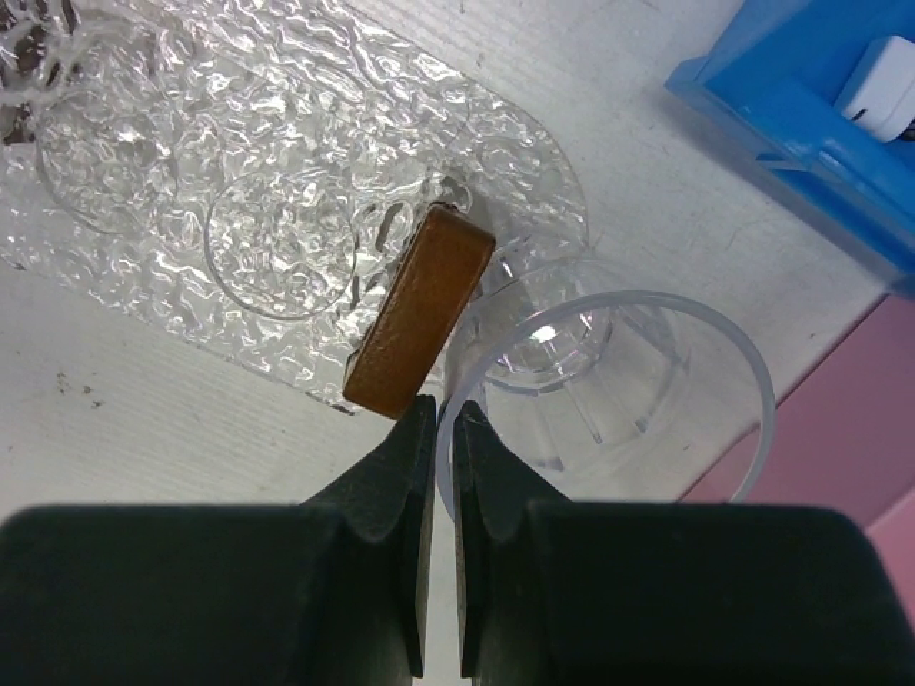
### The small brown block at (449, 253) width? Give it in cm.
1.8 cm

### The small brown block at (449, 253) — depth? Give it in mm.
138 mm

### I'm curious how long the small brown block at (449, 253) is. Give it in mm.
57 mm

